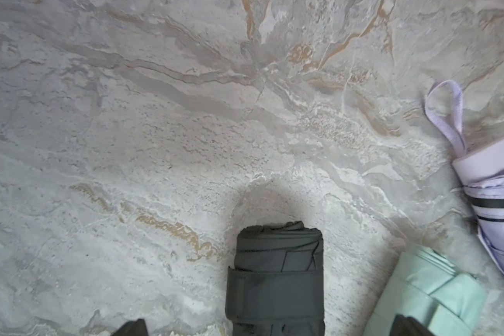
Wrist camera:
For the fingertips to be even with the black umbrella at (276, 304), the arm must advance 6.0 centimetres.
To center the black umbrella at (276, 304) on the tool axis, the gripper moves 0.5 centimetres to the right and 6.2 centimetres down.
